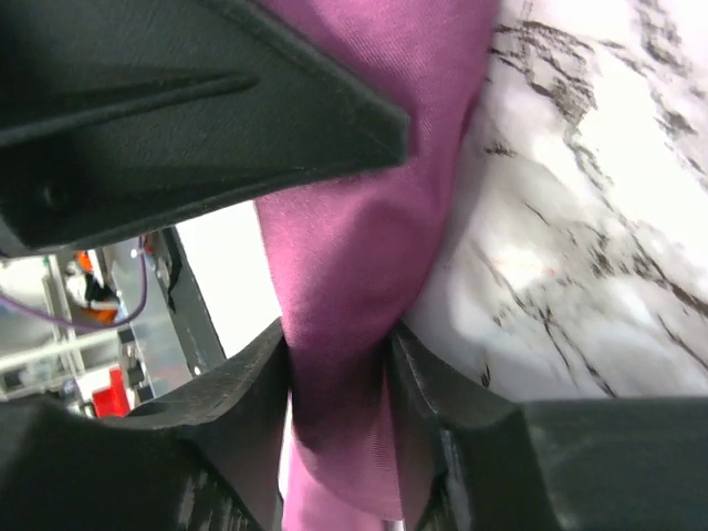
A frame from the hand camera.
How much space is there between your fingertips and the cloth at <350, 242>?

1.9 inches.

